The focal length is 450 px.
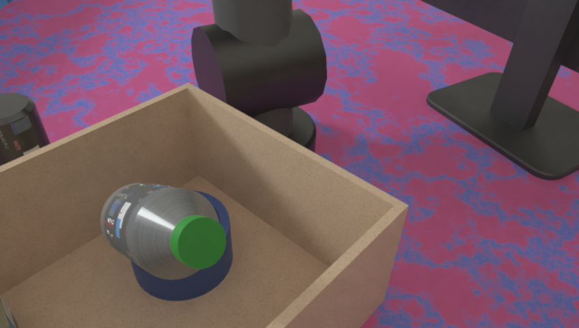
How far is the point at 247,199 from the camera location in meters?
0.482

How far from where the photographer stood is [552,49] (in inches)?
21.08

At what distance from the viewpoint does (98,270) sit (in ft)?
1.401

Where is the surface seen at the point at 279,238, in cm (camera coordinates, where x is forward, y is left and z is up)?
(46.1, 1.0, -7.6)

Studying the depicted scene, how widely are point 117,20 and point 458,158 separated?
27.13 inches

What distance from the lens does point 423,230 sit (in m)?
0.478

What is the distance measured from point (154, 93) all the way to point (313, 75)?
0.301 meters

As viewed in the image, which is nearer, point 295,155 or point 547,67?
point 295,155

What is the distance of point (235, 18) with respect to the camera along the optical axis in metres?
0.441

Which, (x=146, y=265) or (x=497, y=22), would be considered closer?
(x=146, y=265)

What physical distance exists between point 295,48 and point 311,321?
284mm

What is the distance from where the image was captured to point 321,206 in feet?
1.305

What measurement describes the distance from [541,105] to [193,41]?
447 millimetres

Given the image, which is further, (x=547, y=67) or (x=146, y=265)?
(x=547, y=67)

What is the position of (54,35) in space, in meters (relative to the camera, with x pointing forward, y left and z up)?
(0.831, 0.429, 0.235)

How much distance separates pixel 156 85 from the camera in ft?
2.290

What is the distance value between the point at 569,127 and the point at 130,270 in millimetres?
581

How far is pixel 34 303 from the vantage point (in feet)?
1.308

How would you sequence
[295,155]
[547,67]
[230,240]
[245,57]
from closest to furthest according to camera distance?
[295,155], [230,240], [245,57], [547,67]

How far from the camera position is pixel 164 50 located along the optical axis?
79.0 cm

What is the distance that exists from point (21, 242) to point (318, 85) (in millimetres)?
323

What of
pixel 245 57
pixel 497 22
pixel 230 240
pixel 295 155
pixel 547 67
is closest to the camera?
pixel 295 155

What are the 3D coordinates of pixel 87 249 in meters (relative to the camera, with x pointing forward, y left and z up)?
(0.446, 0.199, -0.083)
